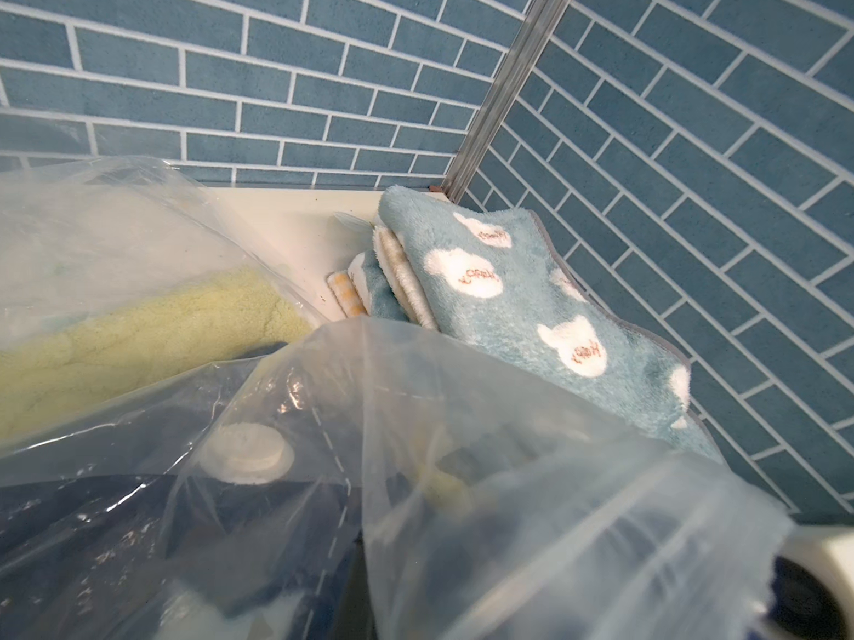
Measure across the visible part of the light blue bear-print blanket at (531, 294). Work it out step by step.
Actual size: about 30.3 cm
Opposite edges: (382, 219), (689, 374)
Apparent size = sqrt((689 - 382)^2 + (374 - 219)^2) = 344 px
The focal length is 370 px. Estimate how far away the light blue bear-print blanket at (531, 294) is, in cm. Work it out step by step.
Depth = focal length * actual size / apparent size = 370 * 30.3 / 344 = 32.6 cm
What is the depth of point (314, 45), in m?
0.423
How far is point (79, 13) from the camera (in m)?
0.315
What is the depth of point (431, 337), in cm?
28.9
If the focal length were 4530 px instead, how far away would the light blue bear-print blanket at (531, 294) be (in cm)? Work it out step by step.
Depth = focal length * actual size / apparent size = 4530 * 30.3 / 344 = 399.0 cm
